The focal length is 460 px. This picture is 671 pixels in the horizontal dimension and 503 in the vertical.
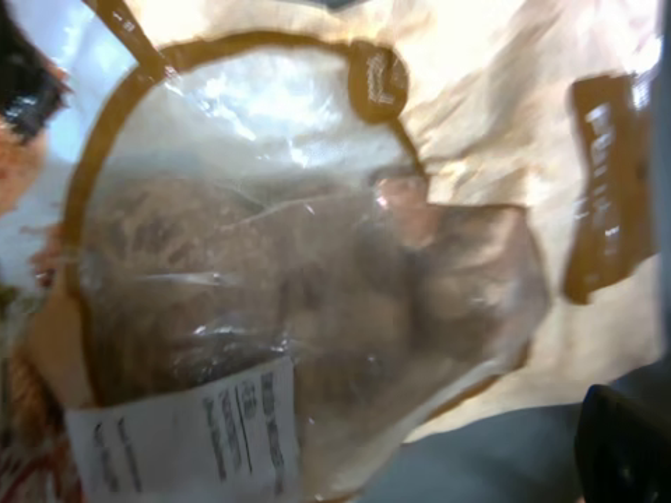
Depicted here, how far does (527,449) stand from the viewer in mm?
172

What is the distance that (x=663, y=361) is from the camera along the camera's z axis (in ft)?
0.60

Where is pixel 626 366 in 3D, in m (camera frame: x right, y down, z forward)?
(0.111, 0.044, 0.180)

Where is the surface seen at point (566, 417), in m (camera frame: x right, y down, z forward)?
(0.086, 0.062, 0.175)

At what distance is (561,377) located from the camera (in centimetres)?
17.0

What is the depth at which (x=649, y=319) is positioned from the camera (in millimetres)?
180

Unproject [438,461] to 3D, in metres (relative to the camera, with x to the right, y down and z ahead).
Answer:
(0.036, 0.074, 0.162)

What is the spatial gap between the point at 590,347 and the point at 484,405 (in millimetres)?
47

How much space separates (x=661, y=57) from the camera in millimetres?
159

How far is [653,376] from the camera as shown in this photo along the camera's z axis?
0.602ft

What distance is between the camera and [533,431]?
0.17m

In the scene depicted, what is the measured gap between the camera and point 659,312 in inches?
7.15

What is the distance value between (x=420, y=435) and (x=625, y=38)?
149 mm

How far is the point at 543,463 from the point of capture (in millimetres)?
172
